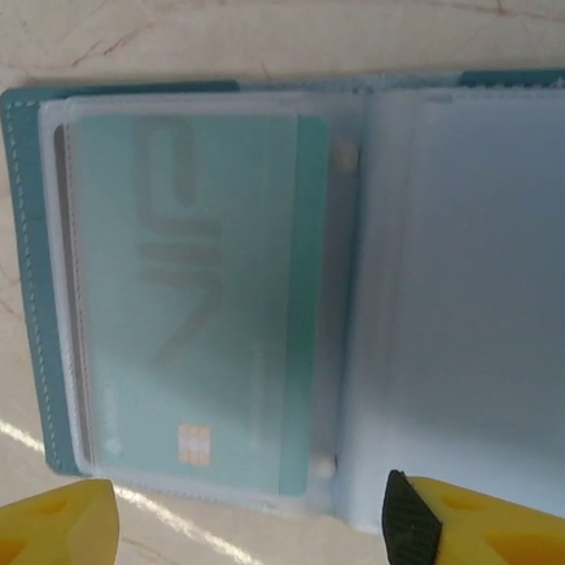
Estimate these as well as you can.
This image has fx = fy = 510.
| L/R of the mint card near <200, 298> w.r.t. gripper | Left |
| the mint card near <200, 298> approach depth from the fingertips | 4 cm |
